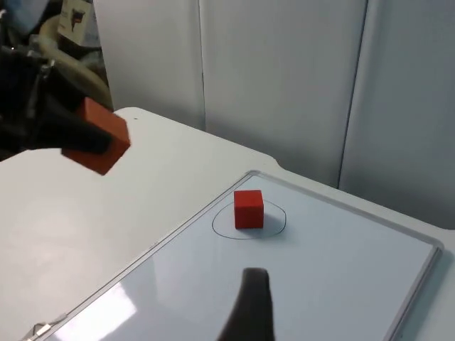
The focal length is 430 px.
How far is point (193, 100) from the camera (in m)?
1.14
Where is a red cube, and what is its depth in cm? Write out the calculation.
Pixel: (249, 202)
Edge pixels: (248, 190), (249, 228)
Apparent size = sqrt((249 - 248)**2 + (228 - 190)**2) = 38 px
Actual size ~ 6.6 cm
Depth = focal length * actual size / apparent size = 430 * 6.6 / 38 = 74.7 cm
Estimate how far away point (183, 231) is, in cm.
76.4
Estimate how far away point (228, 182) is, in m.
0.90
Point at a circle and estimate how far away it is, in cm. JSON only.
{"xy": [223, 224], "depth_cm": 77.9}
